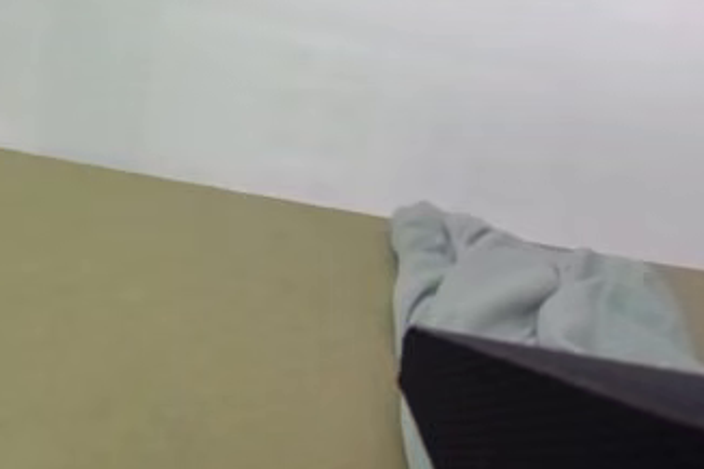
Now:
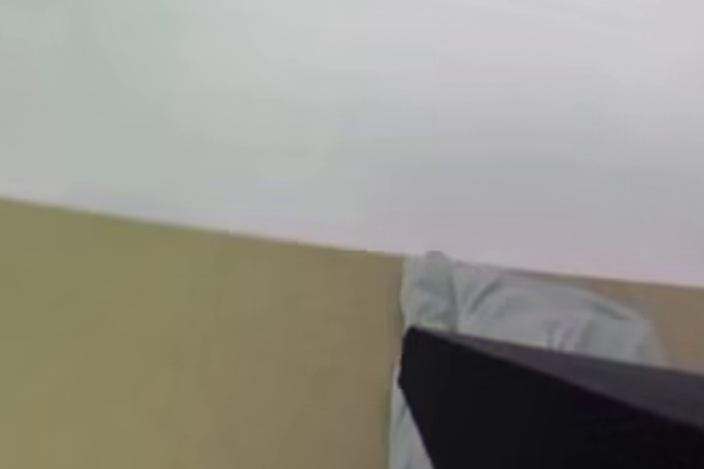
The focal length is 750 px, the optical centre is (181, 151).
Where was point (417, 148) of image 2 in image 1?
[401, 103]
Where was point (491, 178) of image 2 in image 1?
[475, 140]
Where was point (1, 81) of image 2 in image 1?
out of view
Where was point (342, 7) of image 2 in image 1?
out of view
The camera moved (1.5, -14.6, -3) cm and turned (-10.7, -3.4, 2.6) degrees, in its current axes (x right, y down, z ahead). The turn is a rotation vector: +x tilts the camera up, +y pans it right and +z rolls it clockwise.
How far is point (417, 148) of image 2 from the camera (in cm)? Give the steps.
Match in image 1: (401, 103)
Lens distortion: too large to triangulate
Depth ≈ 56.4 cm
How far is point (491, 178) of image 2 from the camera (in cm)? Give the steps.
Match in image 1: (475, 140)
Lens distortion: too large to triangulate
Depth ≈ 57.0 cm
